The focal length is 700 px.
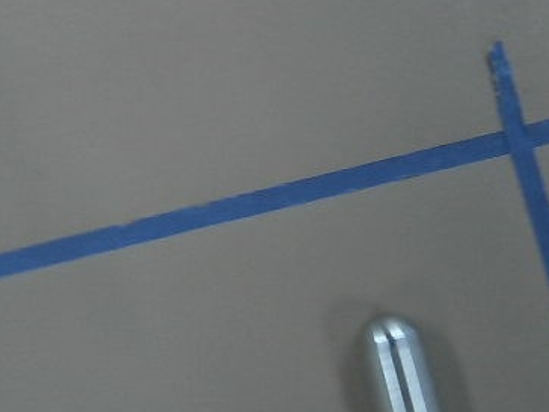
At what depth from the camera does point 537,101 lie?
0.314 metres

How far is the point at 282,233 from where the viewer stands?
0.309 m

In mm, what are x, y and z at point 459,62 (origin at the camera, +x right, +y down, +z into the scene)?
(83, -64, 314)

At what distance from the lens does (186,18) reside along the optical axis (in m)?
0.312

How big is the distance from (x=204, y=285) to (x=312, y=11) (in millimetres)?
132

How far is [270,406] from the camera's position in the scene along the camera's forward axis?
30.6 centimetres

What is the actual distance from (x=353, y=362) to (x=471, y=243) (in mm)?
73

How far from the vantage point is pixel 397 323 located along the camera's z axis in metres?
0.305

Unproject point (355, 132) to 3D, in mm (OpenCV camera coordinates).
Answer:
(36, -33, 312)

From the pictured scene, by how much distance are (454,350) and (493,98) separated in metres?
0.112

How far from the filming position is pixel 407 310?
30.8 centimetres

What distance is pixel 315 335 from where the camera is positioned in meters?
0.308

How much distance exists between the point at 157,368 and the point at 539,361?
163 millimetres

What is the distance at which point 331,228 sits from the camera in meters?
0.310

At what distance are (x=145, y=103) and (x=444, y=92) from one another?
13.4 cm

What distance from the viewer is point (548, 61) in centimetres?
31.5

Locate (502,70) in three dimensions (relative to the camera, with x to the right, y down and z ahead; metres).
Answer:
(0.102, -0.061, 0.314)

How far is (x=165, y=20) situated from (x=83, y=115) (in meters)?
0.056
